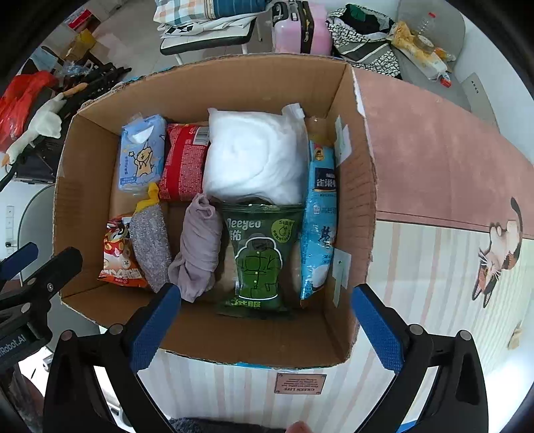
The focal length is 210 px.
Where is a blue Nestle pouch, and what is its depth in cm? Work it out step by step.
Pixel: (320, 219)
Opposite edges: (302, 220), (337, 223)
Apparent size = sqrt((337 - 302)^2 + (223 - 220)^2) = 35 px
True size: about 3.3 cm
Depth = focal length * true size / apparent size = 210 * 3.3 / 35 = 19.8 cm
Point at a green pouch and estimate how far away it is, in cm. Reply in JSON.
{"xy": [260, 256], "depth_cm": 17.8}
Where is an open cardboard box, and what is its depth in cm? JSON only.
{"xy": [357, 186], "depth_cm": 14.6}
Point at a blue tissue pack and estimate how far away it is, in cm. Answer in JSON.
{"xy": [140, 153], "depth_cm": 21.6}
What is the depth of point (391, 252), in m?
0.224
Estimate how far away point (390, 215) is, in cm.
22.4
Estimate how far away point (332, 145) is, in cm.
19.9
